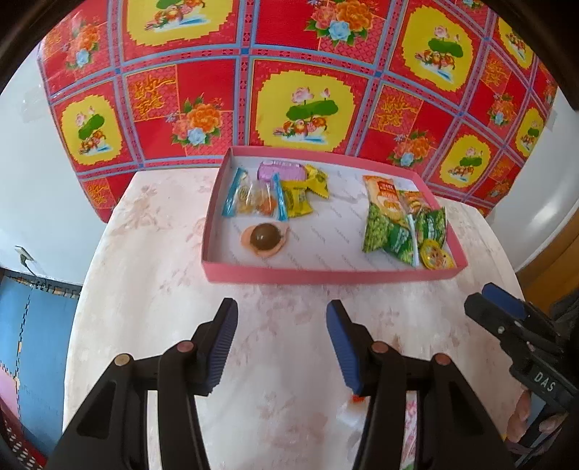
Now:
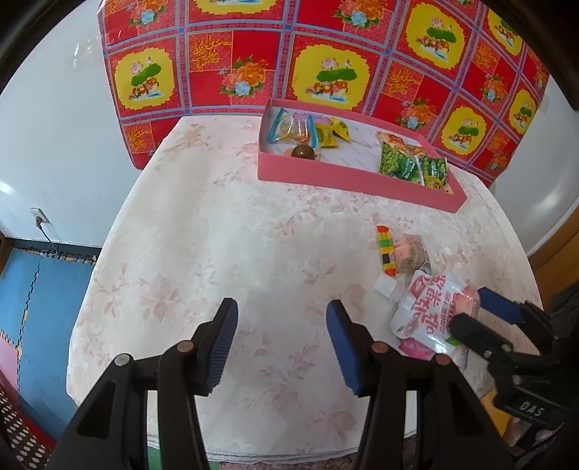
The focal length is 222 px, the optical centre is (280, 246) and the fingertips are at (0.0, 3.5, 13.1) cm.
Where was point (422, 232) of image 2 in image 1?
[409, 326]
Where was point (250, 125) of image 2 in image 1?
[207, 185]
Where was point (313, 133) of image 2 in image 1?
[280, 200]
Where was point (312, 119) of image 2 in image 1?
[278, 179]
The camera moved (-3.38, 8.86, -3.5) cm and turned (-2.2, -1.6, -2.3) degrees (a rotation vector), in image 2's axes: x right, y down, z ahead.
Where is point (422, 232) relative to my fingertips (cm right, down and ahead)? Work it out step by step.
Match in image 1: (409, 326)
Lens distortion: too large to triangulate
Estimated depth ≈ 21.1 cm
Right of the camera ≈ 15.8 cm
Down from the camera ≈ -1.6 cm
Offset = (right, down, depth) − fingertips = (15.8, -1.6, 21.1) − (0.0, 3.5, 13.1) = (15.8, -5.1, 8.0) cm
Between the fingers? no
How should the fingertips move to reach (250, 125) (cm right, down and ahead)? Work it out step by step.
Match in image 1: (207, 185)
Lens distortion: too large to triangulate
Estimated depth ≈ 28.5 cm
Right of the camera ≈ -4.4 cm
Down from the camera ≈ -17.6 cm
Offset = (right, down, depth) − fingertips = (-4.4, -17.6, 28.5) − (0.0, 3.5, 13.1) = (-4.4, -21.1, 15.4) cm
Between the fingers? no
